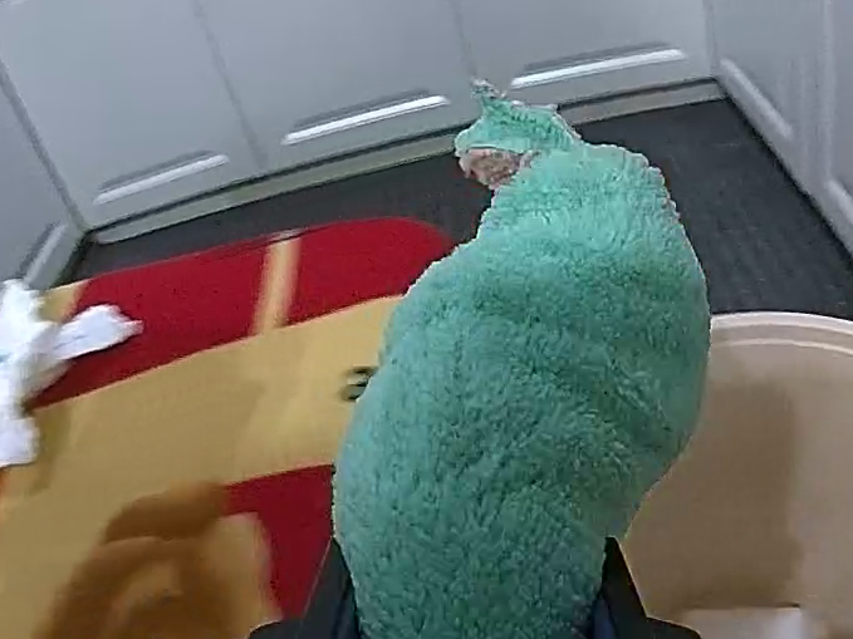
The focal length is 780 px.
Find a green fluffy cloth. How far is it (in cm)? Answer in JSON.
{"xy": [530, 396], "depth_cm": 9.9}
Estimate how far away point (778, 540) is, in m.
0.45
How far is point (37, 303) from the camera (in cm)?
38.5
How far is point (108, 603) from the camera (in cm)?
24.9
